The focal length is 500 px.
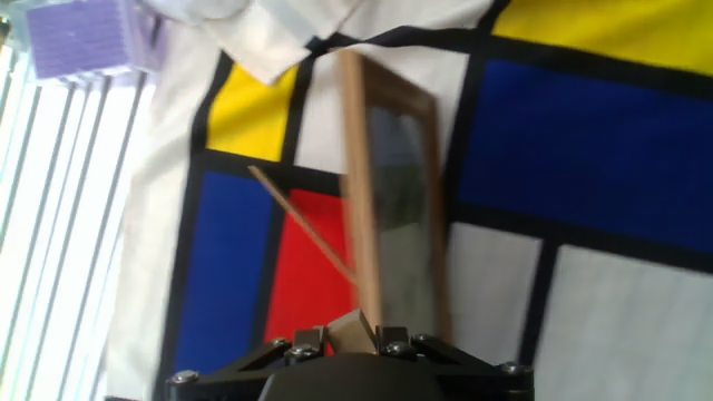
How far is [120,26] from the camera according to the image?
0.542 meters

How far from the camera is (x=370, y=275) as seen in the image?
320 mm

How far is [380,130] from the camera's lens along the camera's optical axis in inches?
14.96

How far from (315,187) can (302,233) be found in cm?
5.5

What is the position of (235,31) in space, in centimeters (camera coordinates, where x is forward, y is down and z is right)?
(56.1, -18.2, -13.8)

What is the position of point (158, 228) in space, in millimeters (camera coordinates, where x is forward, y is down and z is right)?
(597, 39, -238)

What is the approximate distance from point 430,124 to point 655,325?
0.333 metres

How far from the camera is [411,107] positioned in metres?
0.473

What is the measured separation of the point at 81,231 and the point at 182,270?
13.2 cm

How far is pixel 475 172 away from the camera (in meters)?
0.562

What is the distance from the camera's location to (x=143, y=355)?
61.1cm

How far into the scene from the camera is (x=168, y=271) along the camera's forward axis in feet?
1.968

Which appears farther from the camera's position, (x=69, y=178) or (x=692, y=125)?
(x=69, y=178)

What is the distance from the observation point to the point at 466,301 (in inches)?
22.56

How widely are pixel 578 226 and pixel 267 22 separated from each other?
0.409m

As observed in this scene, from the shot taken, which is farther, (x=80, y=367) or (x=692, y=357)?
(x=80, y=367)

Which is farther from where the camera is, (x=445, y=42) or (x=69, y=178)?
(x=69, y=178)

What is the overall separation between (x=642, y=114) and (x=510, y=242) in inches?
7.65

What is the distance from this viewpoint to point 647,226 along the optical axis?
0.550m

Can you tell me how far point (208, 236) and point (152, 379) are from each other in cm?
19.0

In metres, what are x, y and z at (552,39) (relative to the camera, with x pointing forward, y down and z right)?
(0.542, -0.168, 0.206)
